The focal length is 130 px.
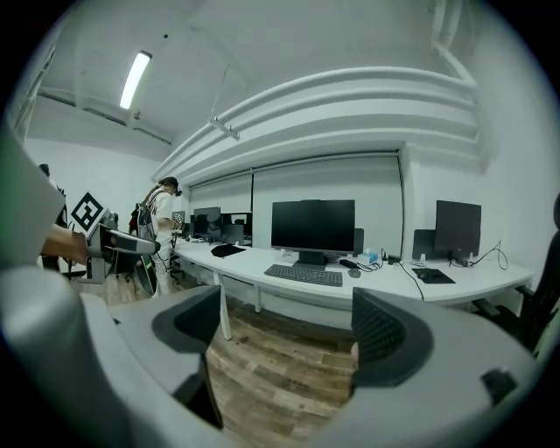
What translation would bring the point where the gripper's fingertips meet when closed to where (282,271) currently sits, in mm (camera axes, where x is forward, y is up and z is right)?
(629, -230, 10)

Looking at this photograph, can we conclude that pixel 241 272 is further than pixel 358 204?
No

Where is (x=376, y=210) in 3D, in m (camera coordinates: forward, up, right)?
(1.162, 0.122, 0.953)

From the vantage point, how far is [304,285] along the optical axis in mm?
601

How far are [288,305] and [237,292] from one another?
78.6 centimetres

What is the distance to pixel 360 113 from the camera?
2.962ft

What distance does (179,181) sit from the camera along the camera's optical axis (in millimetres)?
2569

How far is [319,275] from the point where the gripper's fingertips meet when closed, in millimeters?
647

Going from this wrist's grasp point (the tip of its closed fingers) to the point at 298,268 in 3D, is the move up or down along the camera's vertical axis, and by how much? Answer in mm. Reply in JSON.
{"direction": "down", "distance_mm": 240}

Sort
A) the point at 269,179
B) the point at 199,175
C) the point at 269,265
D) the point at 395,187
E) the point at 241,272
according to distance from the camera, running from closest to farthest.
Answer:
the point at 241,272
the point at 269,265
the point at 395,187
the point at 269,179
the point at 199,175

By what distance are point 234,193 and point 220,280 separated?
144.2 centimetres

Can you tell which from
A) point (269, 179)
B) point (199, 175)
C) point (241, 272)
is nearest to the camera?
point (241, 272)

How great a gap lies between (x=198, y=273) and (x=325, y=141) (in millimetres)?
2760

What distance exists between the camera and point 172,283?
1.916 meters

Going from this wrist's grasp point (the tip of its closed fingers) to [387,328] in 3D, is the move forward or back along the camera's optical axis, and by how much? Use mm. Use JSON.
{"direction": "back", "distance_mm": 66}

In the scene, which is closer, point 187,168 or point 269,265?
point 269,265

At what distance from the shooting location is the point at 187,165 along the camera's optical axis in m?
2.194

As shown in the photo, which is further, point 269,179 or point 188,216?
point 188,216

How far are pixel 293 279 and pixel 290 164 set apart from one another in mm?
1346

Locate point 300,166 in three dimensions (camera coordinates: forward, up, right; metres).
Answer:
(1.510, 0.671, 0.226)

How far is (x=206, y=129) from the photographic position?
46.51 inches

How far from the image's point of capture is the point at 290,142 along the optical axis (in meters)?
1.354

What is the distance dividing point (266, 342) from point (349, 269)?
987 millimetres

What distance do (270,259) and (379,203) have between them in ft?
3.867

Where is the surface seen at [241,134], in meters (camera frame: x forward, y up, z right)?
(1.528, 1.171, -0.526)

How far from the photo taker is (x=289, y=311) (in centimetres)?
132.6

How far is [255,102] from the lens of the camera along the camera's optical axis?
893mm
